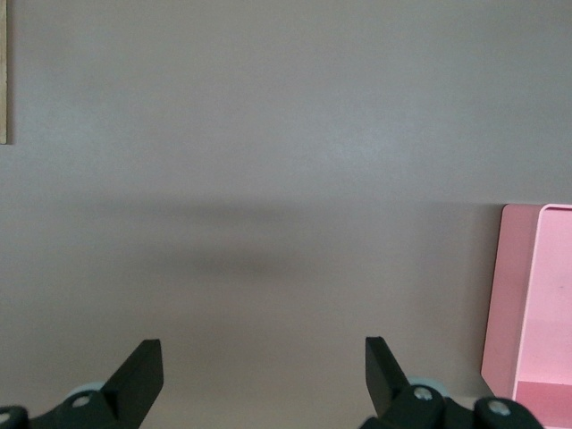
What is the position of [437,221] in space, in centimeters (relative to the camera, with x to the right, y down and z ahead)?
(24.1, 0.9, 55.8)

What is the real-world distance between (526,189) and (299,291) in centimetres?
39.9

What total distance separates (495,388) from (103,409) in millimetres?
614

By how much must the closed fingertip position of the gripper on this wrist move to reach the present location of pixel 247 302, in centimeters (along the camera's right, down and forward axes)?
(-5.9, 8.8, 42.6)

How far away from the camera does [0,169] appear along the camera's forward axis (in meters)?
0.575

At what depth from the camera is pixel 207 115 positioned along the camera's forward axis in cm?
55.2

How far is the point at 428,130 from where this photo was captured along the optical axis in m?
0.539

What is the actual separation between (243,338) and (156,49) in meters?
0.496

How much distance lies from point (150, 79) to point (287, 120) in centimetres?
22.8

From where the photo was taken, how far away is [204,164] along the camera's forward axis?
56.3 centimetres

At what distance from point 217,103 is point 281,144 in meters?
0.120

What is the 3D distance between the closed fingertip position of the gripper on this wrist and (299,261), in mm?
414

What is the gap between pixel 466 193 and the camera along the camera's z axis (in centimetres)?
55.0

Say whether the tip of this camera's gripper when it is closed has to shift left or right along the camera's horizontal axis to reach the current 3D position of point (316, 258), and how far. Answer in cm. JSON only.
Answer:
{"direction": "right", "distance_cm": 5.8}

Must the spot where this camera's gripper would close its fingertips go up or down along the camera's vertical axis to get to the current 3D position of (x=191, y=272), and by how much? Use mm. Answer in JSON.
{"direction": "down", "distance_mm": 36}

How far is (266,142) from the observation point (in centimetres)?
55.4

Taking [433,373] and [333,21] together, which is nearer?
[333,21]

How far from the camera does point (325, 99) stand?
540 mm

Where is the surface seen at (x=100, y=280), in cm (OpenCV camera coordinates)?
(-32.6, 11.2, 59.6)

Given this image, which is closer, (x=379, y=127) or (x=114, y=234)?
(x=379, y=127)

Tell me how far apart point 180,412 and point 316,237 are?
407mm

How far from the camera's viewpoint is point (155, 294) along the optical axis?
0.595 meters

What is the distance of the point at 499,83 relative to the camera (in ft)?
1.722

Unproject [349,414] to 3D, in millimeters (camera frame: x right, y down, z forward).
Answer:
(108, 352, 608)

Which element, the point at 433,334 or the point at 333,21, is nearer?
the point at 333,21
